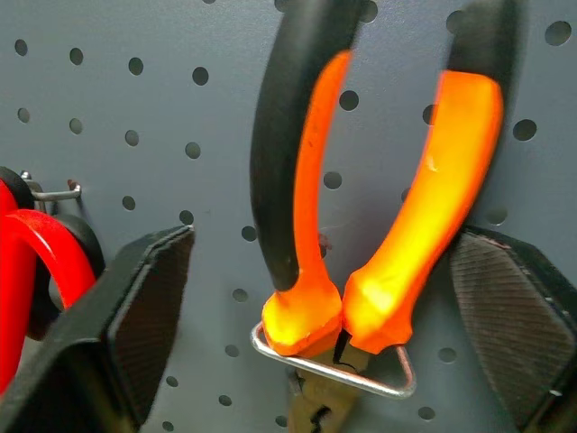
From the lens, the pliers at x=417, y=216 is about 91 mm away.
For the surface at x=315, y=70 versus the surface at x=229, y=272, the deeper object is the surface at x=229, y=272.
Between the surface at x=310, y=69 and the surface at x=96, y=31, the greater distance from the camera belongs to the surface at x=96, y=31.
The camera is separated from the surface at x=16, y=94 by 145 mm.
